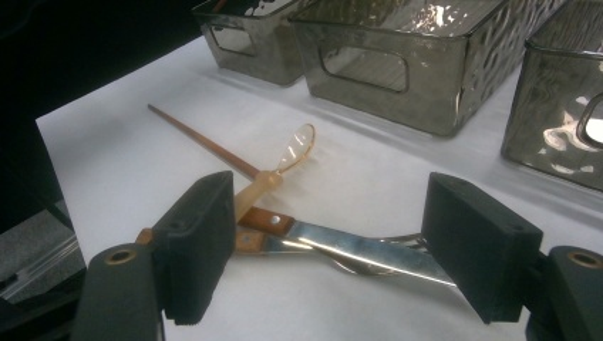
How far is the crossed knife at [356, 253] from pixel [408, 280]?
About 3.0cm, straight-line.
Give me the range from the camera to the crossed knife at [356, 253].
I'd say 16.9cm.
Does pixel [408, 280] sit beyond the 8cm mark from the camera? Return a boolean.
true
What's the z-distance of pixel [255, 132] from the camera?
I'd estimate 29.2cm.
Find the depth of pixel [103, 220].
I'd say 25.5cm.
Which of pixel [502, 225] and pixel [386, 131] is at the front, depth-wise?
It looks like pixel [502, 225] is nearer.
Is pixel [212, 270] further back in the scene than pixel [599, 124]? Return a boolean.
false
